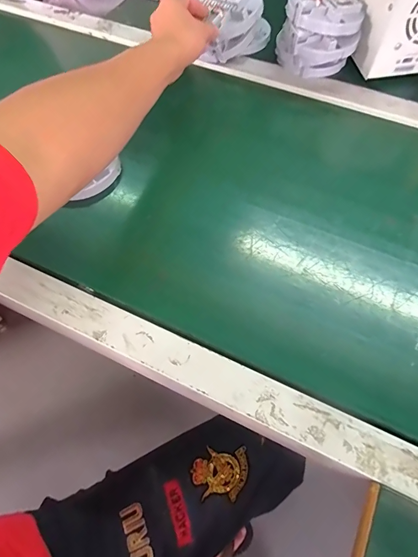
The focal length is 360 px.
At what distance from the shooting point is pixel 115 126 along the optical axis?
12.95 inches

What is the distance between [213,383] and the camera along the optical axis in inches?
13.11

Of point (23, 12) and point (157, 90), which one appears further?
point (23, 12)

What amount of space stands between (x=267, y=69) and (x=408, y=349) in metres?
0.45

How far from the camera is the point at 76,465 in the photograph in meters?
1.02

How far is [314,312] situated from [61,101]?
0.30m

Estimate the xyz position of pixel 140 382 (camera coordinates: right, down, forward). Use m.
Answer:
(-0.204, 0.311, 1.095)

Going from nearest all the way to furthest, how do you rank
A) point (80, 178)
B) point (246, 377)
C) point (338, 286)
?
point (80, 178), point (246, 377), point (338, 286)

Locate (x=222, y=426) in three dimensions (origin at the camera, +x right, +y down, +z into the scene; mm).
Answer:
(19, 206, 511)

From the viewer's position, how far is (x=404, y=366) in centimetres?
35.0

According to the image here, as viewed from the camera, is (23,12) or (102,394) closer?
(23,12)

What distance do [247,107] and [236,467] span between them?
21.27 inches

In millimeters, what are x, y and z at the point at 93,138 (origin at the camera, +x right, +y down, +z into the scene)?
(-97, -118, 305)

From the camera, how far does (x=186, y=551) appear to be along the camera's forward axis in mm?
444

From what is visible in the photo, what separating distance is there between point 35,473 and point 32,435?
0.10m

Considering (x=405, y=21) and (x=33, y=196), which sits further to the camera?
(x=405, y=21)

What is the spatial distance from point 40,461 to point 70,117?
102.6 centimetres

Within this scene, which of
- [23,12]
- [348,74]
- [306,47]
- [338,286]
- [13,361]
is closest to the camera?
[338,286]

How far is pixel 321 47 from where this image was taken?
500 millimetres

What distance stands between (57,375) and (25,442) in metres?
0.19

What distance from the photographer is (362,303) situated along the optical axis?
0.37 metres

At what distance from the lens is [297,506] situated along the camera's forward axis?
924 millimetres

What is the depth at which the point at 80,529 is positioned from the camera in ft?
1.44
